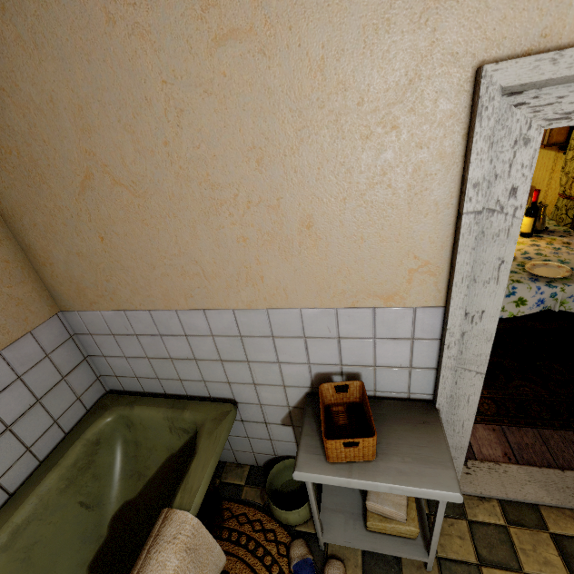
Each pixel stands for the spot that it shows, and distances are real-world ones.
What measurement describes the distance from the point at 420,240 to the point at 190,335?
51.1 inches

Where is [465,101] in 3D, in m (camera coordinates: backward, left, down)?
(-0.91, -0.55, -0.58)

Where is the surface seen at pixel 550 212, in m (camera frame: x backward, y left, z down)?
(-3.58, -3.24, -0.92)

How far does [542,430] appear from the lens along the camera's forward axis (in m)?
2.17

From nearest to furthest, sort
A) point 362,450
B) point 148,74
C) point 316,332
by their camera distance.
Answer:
point 148,74 < point 362,450 < point 316,332

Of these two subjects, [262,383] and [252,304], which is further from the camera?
[262,383]

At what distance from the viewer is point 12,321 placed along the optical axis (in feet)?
5.11

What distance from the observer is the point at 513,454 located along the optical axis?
206 cm

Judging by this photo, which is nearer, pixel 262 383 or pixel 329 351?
pixel 329 351

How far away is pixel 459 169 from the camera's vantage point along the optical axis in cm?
100

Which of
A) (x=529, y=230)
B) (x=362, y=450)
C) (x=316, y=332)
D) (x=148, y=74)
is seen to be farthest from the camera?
(x=529, y=230)

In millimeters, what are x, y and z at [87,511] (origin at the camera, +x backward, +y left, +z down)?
(-1752, 1206, 1359)

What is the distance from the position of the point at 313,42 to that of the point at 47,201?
1392 mm

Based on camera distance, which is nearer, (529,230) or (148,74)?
(148,74)

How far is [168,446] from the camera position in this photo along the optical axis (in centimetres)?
192

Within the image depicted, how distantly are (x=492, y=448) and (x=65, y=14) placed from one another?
3.29 metres

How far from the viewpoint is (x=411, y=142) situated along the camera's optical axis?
99cm

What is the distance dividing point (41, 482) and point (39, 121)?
1.81 meters

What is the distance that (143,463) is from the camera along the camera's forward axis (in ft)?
6.37

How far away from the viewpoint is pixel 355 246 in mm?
1212

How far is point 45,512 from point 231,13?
2.44 meters

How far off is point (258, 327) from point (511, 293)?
2.17 metres

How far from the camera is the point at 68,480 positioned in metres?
1.68
